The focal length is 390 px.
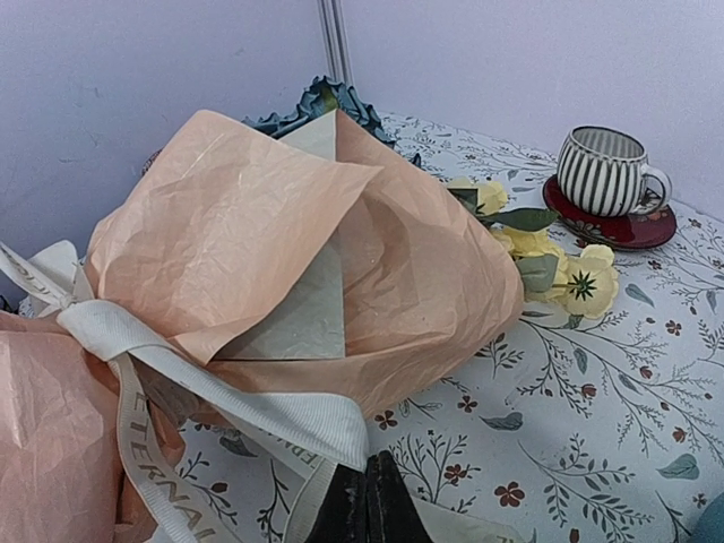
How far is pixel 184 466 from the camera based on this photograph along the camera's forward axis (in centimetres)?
22.2

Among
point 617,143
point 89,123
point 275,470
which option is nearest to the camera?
point 275,470

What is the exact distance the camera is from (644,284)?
0.944 feet

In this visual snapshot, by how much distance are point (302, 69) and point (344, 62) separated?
0.314ft

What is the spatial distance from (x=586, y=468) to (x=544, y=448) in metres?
0.03

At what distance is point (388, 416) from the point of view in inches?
9.46

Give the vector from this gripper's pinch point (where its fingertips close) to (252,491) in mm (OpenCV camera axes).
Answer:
(-71, 87, 115)

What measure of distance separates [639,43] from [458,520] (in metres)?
0.50

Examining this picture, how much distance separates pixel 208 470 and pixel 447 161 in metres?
0.45

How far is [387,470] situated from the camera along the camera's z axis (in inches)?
3.13

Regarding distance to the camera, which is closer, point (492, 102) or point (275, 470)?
point (275, 470)

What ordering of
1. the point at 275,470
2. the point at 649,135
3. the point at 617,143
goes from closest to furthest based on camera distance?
1. the point at 275,470
2. the point at 617,143
3. the point at 649,135

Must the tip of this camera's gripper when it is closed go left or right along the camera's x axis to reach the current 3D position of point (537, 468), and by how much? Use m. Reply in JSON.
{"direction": "right", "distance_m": 0.104}

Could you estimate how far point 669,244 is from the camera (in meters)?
0.32

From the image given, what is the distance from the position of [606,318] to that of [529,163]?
0.897 ft

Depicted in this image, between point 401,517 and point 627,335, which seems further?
point 627,335

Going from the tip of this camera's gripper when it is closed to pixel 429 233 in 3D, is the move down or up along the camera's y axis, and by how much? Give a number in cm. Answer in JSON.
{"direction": "up", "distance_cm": 6.7}

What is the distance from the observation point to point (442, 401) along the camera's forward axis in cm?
24.4

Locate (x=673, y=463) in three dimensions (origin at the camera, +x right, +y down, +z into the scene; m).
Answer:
(0.201, 0.126, 0.171)

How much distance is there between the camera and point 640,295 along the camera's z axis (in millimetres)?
280

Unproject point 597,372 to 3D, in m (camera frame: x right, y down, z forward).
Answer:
(0.169, 0.074, 0.237)

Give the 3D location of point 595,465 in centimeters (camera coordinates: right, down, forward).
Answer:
(14.4, 12.1, 18.8)

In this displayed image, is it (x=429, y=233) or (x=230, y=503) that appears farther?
(x=230, y=503)

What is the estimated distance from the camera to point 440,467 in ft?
0.68

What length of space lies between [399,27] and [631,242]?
507mm

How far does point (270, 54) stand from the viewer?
1.932 feet

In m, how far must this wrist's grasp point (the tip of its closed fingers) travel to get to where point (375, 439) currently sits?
0.15
